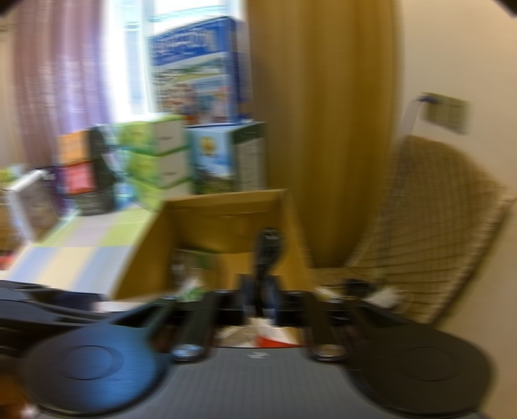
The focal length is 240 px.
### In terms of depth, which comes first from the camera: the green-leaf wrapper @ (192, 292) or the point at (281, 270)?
The green-leaf wrapper @ (192, 292)

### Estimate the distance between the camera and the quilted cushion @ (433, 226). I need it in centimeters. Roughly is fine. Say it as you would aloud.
Fifty-one centimetres

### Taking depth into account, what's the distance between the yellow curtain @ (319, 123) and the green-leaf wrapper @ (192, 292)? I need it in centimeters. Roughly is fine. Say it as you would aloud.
Sixty-one centimetres

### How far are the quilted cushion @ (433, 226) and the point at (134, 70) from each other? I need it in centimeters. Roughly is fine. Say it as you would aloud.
Two hundred centimetres

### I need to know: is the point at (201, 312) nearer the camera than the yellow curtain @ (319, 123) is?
Yes

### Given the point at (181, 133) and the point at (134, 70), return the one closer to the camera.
The point at (181, 133)

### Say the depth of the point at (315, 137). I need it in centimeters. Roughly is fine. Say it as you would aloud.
Seventy centimetres

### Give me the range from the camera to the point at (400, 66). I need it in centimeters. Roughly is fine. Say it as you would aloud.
Fifty-seven centimetres

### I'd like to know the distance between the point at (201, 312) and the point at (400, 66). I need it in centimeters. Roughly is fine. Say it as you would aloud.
Eighty-nine centimetres

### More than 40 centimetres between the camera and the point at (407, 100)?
Yes

